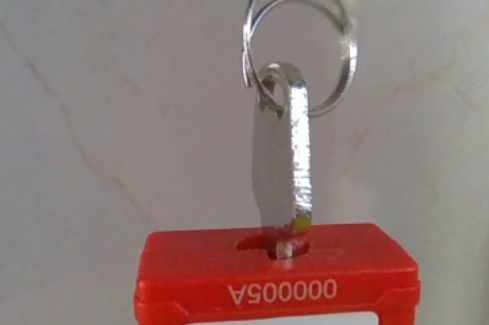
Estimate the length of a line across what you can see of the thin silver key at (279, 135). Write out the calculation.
True size ≈ 3.0 cm
Edges: (278, 63), (283, 257)
Size in the image = √((283 − 278)² + (257 − 63)²) = 194 px
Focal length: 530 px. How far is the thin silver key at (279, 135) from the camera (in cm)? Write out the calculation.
Depth = focal length × true size ÷ size in the image = 530 × 3.0 ÷ 194 = 8.2 cm
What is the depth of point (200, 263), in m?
0.071
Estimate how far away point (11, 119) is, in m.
0.227
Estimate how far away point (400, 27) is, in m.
0.124
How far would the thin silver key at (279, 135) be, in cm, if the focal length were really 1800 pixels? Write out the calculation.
Depth = focal length × true size ÷ size in the image = 1800 × 3.0 ÷ 194 = 27.8 cm
